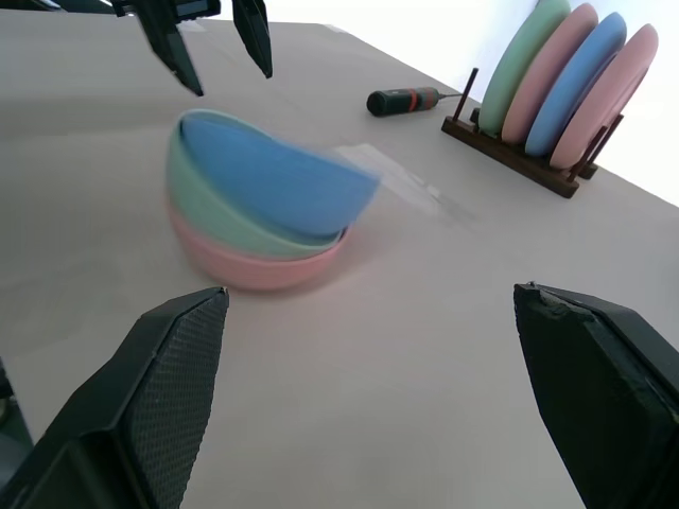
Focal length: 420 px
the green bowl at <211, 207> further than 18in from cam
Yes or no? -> no
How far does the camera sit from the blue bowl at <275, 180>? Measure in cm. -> Somewhere near 24.8cm.
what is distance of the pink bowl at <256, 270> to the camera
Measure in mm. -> Around 279mm.
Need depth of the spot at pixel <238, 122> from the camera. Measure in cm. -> The spot at pixel <238, 122> sits about 27.5cm away.
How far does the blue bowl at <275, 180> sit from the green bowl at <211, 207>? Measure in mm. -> Roughly 42mm in a straight line.
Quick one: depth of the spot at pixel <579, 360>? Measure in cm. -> Approximately 7.2cm.
